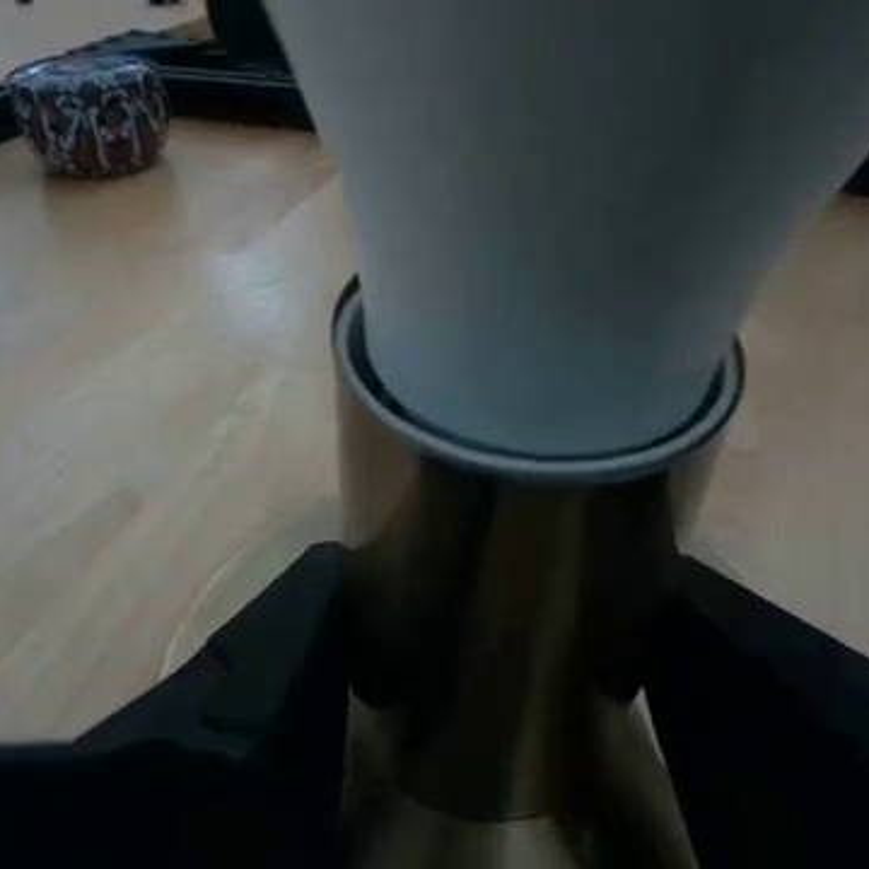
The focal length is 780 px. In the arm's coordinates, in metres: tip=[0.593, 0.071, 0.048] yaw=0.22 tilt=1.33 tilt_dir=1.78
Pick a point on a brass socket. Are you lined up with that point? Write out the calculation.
Brass socket: pixel (508, 631)
Spot straight below the gripper: (487, 675)
Error right in the picture ≈ -0.002 m
Error up in the picture ≈ -0.029 m (as if seen from straight overhead; perspective puts the point's pixel above the landing spot)
Picture right, in the arm's axes = (cos(yaw), sin(yaw)) = (cos(0.22), sin(0.22)) = (0.976, 0.218)
Picture up, in the arm's axes = (-sin(yaw), cos(yaw)) = (-0.218, 0.976)
Move = error right × picture right + error up × picture up = -0.002 × (0.976, 0.218) + (-0.029) × (-0.218, 0.976) = (0.004, -0.029) m
New position = tip + move = (0.593, 0.071) + (0.004, -0.029) = (0.597, 0.042) m
Distance to move = √(0.004² + (-0.029)²) = 0.029 m
Lined up (within 0.02 m)? 0.029 ≥ 0.02, so no
